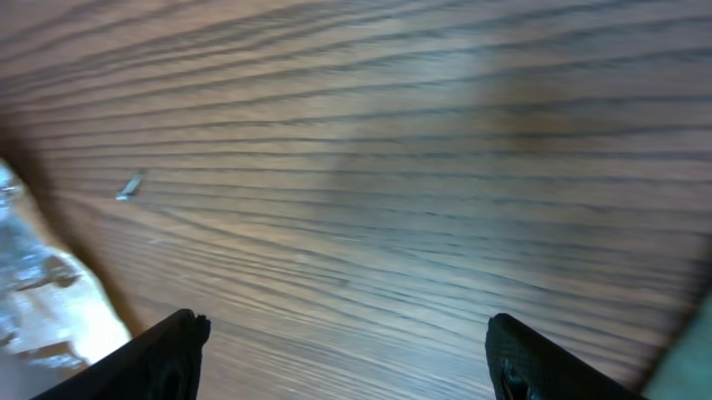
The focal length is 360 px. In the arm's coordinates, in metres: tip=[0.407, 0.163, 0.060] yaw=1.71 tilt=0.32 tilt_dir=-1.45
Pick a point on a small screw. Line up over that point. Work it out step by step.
Small screw: at (127, 192)
Going straight down, the gripper lands at: (403, 220)
Gap right in the image ≈ -0.160 m
Gap up in the image ≈ -0.011 m, ignoring height (the point only appears above the landing spot because of the viewpoint)
Image right, in the arm's axes = (cos(yaw), sin(yaw)) = (cos(1.71), sin(1.71)) = (-0.139, 0.990)
Image up, in the arm's axes = (-sin(yaw), cos(yaw)) = (-0.990, -0.139)
Move = gap right × image right + gap up × image up = -0.160 × (-0.139, 0.990) + (-0.011) × (-0.990, -0.139) = (0.033, -0.157) m
Goal = tip + move = (0.407, 0.163) + (0.033, -0.157) = (0.440, 0.006) m
Length of the move = √(0.033² + (-0.157)²) = 0.160 m
Lined up before moving (within 0.02 m)? 0.160 ≥ 0.02, so no
